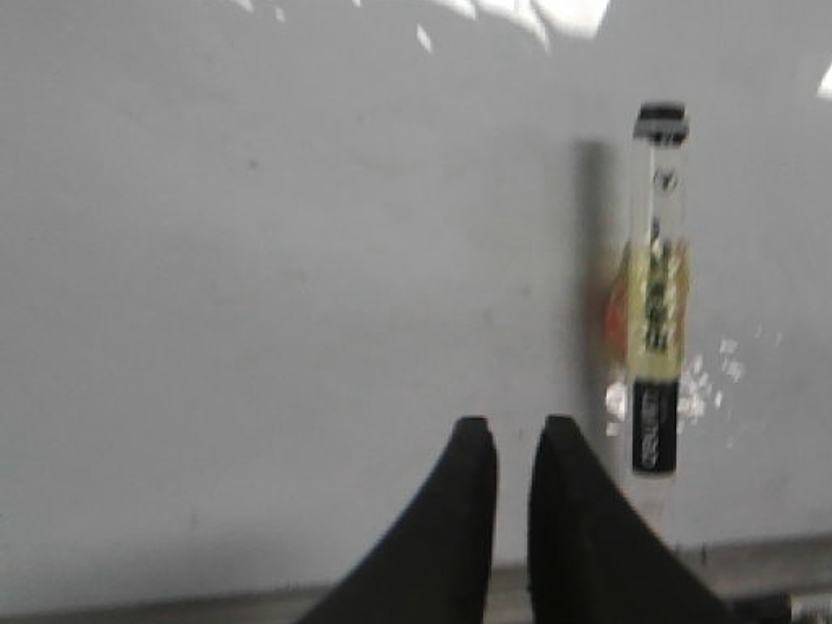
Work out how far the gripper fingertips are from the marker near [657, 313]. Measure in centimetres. 11.1 cm
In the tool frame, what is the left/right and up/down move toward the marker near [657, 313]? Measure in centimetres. 4.0 cm right; 2.2 cm down
